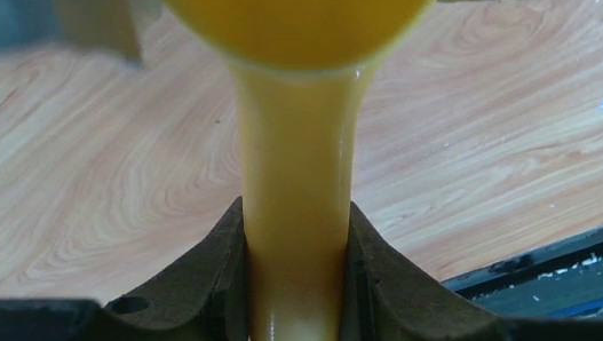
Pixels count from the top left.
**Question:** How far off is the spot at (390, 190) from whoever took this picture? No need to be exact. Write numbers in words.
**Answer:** Twenty-five centimetres

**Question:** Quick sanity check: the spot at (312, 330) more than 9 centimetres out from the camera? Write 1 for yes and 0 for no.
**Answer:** 1

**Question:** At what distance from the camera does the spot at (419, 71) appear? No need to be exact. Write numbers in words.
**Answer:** Nineteen centimetres

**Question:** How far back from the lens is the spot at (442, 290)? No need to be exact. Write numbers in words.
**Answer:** Nine centimetres

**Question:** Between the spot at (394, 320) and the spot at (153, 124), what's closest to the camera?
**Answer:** The spot at (394, 320)

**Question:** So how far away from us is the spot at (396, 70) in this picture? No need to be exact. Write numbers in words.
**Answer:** Nineteen centimetres

